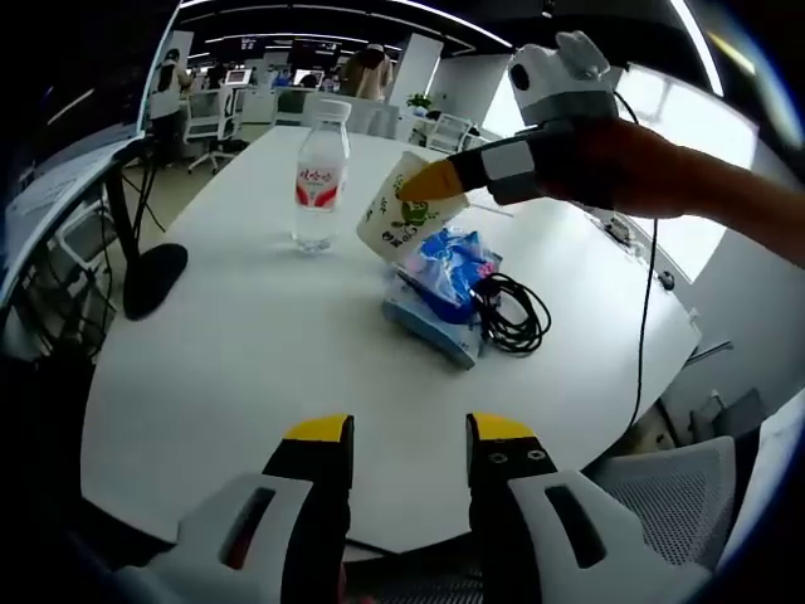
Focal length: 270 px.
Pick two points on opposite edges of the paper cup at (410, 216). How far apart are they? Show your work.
Real size ≈ 5.4 cm
Edge pixels: (381, 187), (430, 235)
Size in the image = √((430 − 381)² + (235 − 187)²) = 69 px
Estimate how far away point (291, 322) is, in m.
0.220
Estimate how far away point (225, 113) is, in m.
1.705
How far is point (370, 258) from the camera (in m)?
0.322
